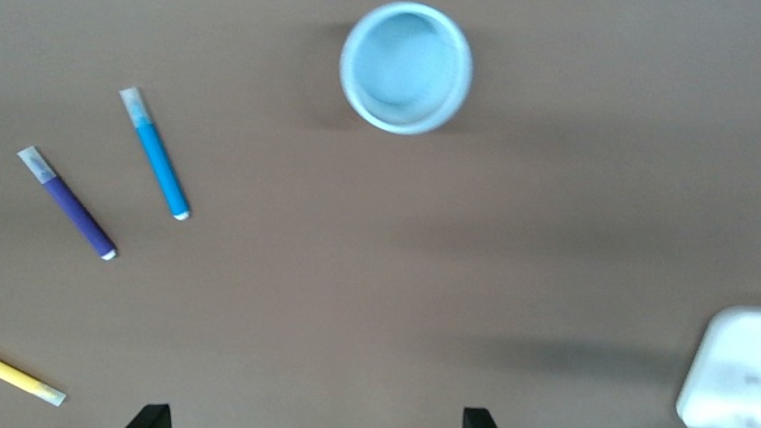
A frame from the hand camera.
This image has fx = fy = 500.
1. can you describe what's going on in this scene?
a few capped markers and a round light blue cup are spread out on a plain greyish-brown surface, seen from above. part of a white object with rounded corners shows at the right edge, and two dark gripper tips poke in at the bottom.
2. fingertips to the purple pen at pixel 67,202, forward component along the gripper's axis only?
34.4 cm
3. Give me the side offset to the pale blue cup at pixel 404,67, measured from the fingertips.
5.7 cm right
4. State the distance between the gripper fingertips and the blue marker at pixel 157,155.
38.8 cm
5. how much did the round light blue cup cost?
can't tell from the photo
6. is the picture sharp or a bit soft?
a bit soft
